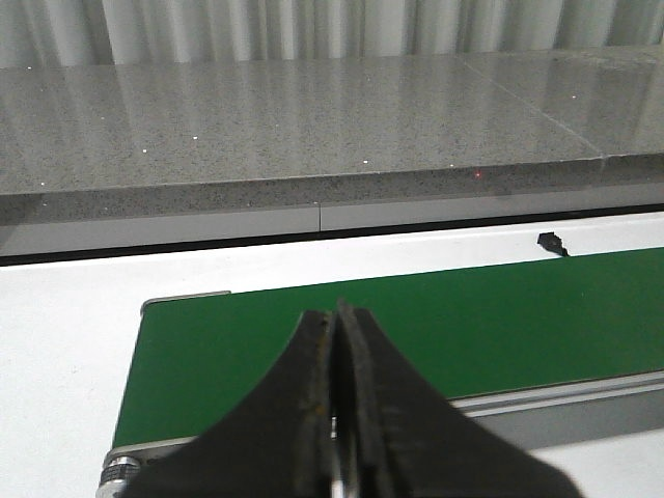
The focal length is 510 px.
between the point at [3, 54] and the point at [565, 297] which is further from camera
The point at [3, 54]
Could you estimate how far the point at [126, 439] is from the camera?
341 millimeters
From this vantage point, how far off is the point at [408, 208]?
677 millimeters
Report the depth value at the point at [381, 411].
75 millimeters
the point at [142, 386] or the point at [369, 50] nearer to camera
The point at [142, 386]
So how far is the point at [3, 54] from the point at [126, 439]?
1060 millimeters
